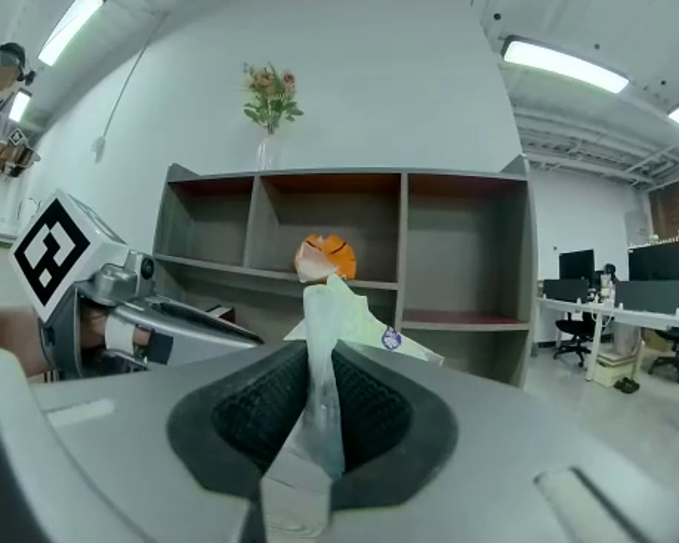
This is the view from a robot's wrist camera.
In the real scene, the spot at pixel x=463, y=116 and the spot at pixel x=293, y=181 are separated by 0.50 meters, point to point.
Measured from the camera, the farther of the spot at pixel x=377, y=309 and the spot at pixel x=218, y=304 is the spot at pixel x=218, y=304.
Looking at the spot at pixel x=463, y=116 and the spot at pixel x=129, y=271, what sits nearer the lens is the spot at pixel x=129, y=271.
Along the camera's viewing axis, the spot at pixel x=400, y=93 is 0.51 meters out.
